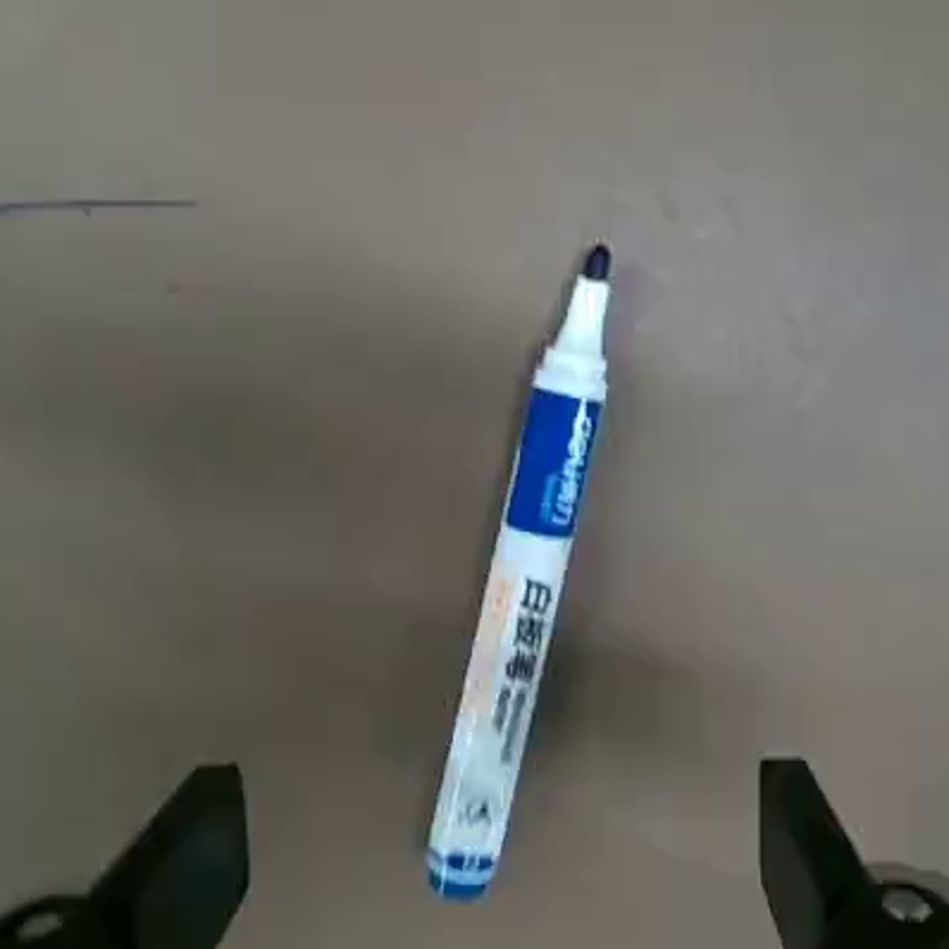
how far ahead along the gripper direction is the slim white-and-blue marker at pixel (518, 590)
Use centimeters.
3.2 cm
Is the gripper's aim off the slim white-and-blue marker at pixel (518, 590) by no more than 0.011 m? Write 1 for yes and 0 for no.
0
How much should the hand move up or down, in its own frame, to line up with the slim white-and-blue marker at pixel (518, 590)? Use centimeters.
up: 2.3 cm
